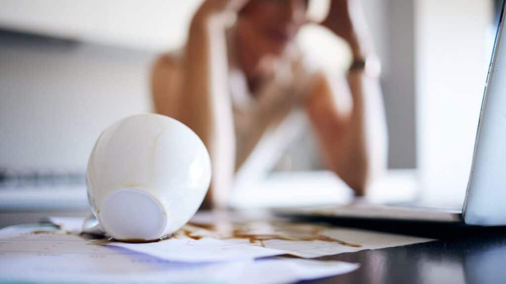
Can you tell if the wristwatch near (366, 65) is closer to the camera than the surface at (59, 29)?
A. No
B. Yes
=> B
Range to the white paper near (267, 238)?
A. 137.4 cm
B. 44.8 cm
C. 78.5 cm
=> B
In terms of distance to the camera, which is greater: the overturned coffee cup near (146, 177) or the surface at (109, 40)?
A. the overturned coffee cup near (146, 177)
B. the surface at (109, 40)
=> B
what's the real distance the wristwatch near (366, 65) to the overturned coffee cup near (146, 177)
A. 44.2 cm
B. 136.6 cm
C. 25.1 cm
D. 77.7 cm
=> D
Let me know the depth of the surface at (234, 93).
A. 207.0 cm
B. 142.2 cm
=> B
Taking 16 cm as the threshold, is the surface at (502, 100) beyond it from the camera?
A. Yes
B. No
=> A
